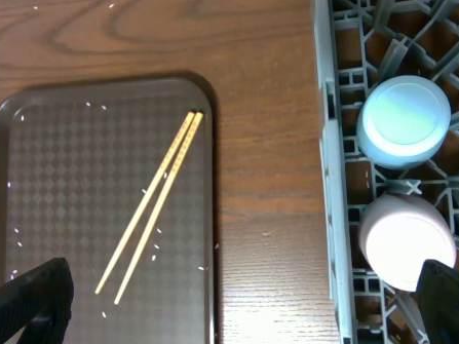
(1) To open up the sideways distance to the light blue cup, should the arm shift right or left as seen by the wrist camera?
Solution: Left
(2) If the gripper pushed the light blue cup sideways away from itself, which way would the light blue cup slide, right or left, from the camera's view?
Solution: Right
